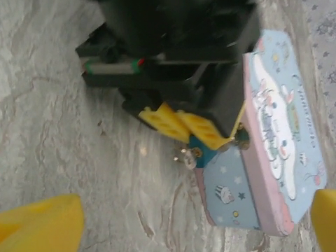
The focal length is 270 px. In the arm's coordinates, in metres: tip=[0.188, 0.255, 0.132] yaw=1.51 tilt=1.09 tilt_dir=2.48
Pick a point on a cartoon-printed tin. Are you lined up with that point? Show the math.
Cartoon-printed tin: at (277, 122)
Spot straight below the gripper: (59, 204)
Gap right in the picture ≈ 0.142 m
Gap up in the picture ≈ 0.066 m
Picture right, in the arm's axes = (cos(yaw), sin(yaw)) = (cos(1.51), sin(1.51)) = (0.061, 0.998)
Picture up, in the arm's axes = (-sin(yaw), cos(yaw)) = (-0.998, 0.061)
Move = gap right × picture right + gap up × picture up = 0.142 × (0.061, 0.998) + 0.066 × (-0.998, 0.061) = (-0.057, 0.146) m
Target = tip + move = (0.188, 0.255) + (-0.057, 0.146) = (0.131, 0.401) m
Distance to move = √((-0.057)² + 0.146²) = 0.157 m
Lined up (within 0.02 m)? 0.157 ≥ 0.02, so no
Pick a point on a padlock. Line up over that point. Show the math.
Padlock: at (204, 154)
Spot straight below the gripper: (59, 204)
Gap right in the picture ≈ 0.072 m
Gap up in the picture ≈ 0.032 m
Picture right, in the arm's axes = (cos(yaw), sin(yaw)) = (cos(1.51), sin(1.51)) = (0.061, 0.998)
Picture up, in the arm's axes = (-sin(yaw), cos(yaw)) = (-0.998, 0.061)
Move = gap right × picture right + gap up × picture up = 0.072 × (0.061, 0.998) + 0.032 × (-0.998, 0.061) = (-0.028, 0.074) m
Target = tip + move = (0.188, 0.255) + (-0.028, 0.074) = (0.160, 0.329) m
Distance to move = √((-0.028)² + 0.074²) = 0.079 m
Lined up before moving (within 0.02 m)? 0.079 ≥ 0.02, so no
